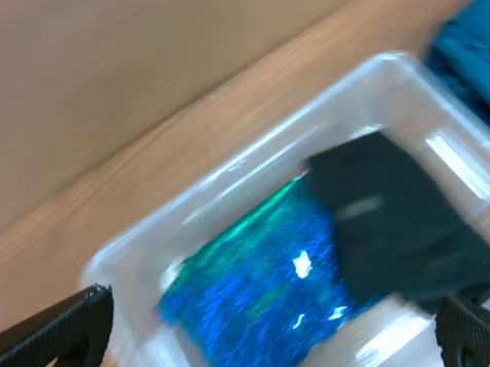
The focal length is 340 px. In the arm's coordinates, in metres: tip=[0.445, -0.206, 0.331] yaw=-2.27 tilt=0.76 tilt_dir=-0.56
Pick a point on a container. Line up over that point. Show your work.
Container: pixel (387, 98)
Where the gripper would land: (306, 293)
Gap right in the image: about 0.096 m
Gap up in the image: about 0.209 m
Image right, in the arm's axes = (cos(yaw), sin(yaw)) = (cos(-2.27), sin(-2.27)) = (-0.644, -0.765)
Image up, in the arm's axes = (-sin(yaw), cos(yaw)) = (0.765, -0.644)
Move = gap right * image right + gap up * image up = 0.096 * (-0.644, -0.765) + 0.209 * (0.765, -0.644) = (0.098, -0.208) m
Target = tip + move = (0.445, -0.206) + (0.098, -0.208) = (0.543, -0.414) m
Distance to move = sqrt(0.098^2 + (-0.208)^2) = 0.230 m
Lined up to begin with (within 0.02 m)? 0.230 >= 0.02, so no
